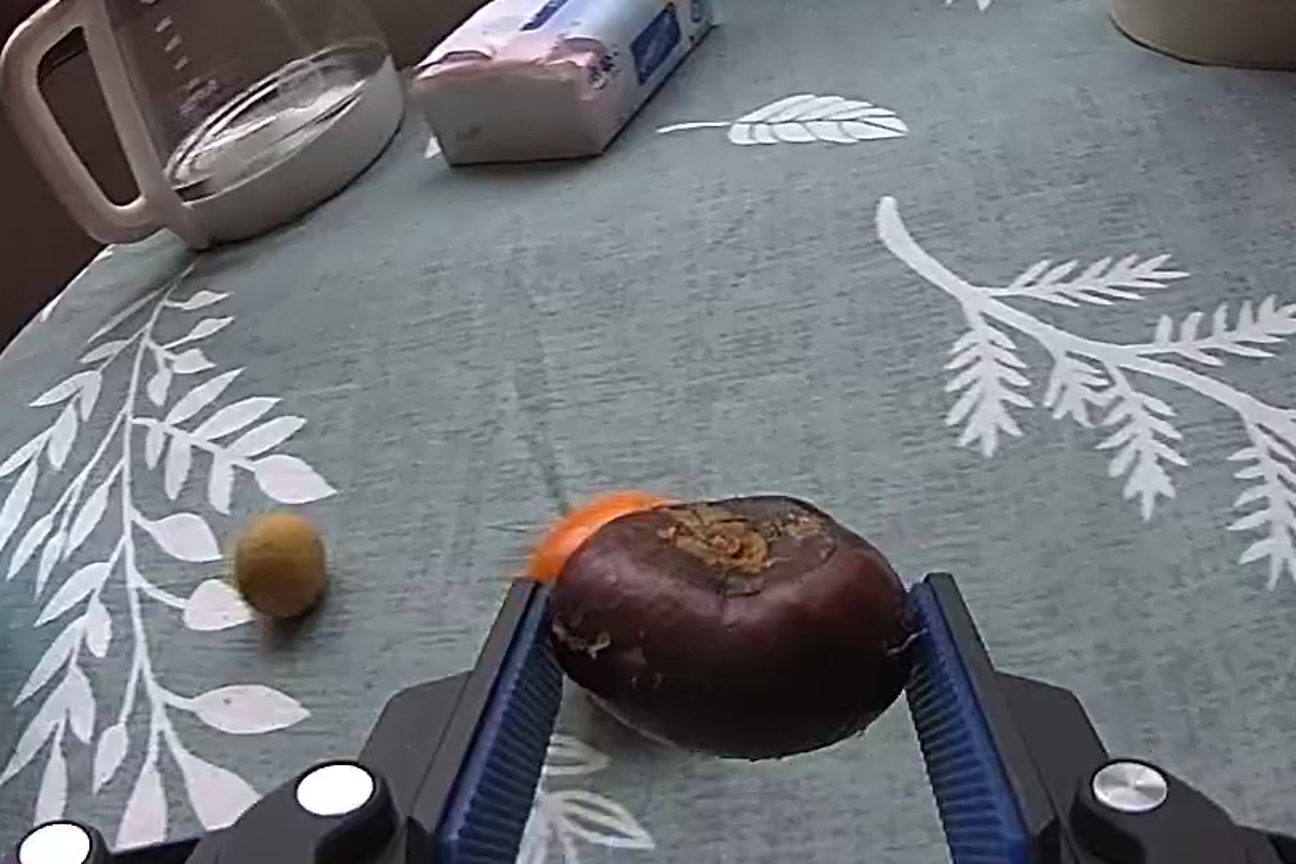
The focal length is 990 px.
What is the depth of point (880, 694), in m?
0.109
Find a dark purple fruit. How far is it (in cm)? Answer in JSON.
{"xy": [729, 619], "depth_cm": 10.5}
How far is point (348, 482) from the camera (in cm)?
27.8
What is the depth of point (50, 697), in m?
0.237
